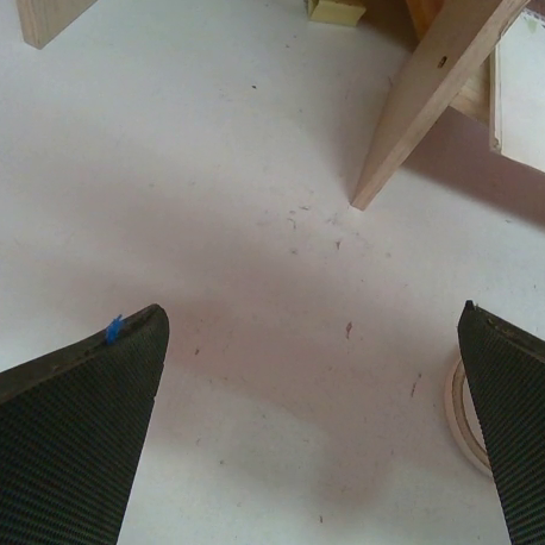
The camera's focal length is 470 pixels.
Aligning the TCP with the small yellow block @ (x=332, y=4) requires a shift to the right.
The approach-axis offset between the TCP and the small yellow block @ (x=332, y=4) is 14.8 inches.
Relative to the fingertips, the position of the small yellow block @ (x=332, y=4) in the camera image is higher.
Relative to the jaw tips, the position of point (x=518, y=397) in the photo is lower.
